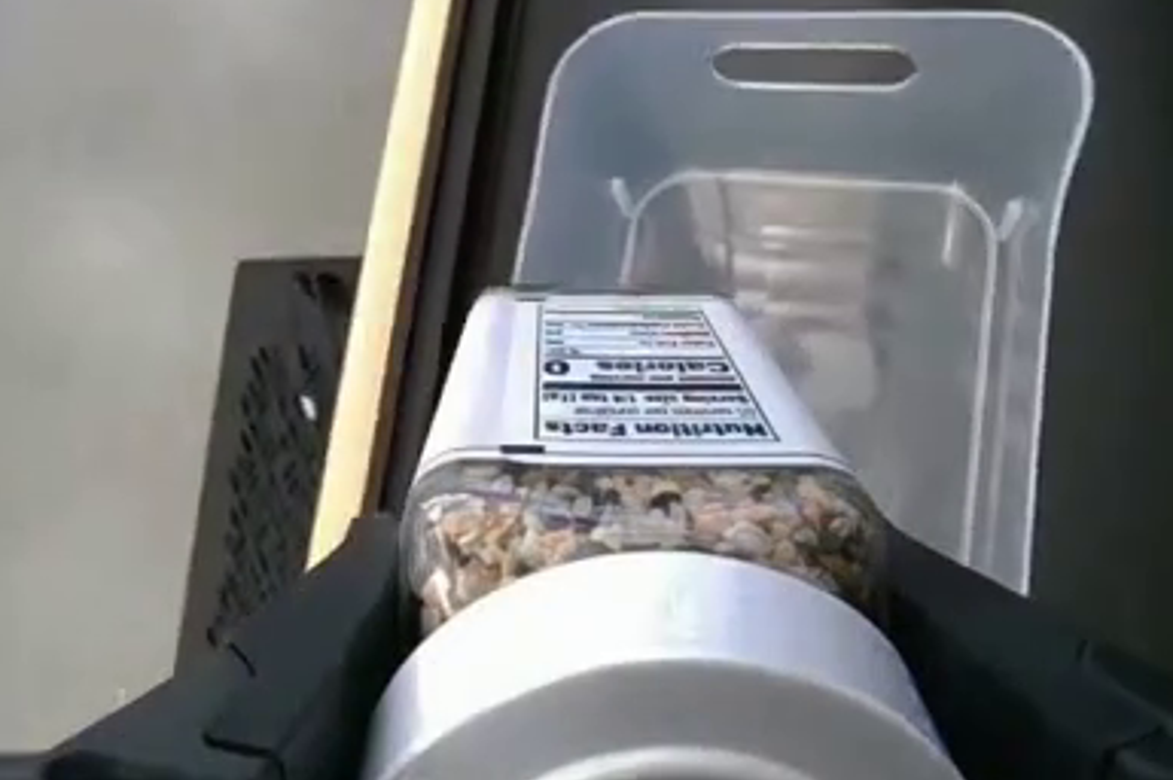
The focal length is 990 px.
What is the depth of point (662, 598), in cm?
6.8
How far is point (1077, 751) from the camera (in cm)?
6.0
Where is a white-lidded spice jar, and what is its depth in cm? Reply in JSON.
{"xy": [626, 440], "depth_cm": 9.2}
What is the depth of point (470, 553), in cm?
8.2
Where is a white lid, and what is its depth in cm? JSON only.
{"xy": [659, 766], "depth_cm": 6.2}
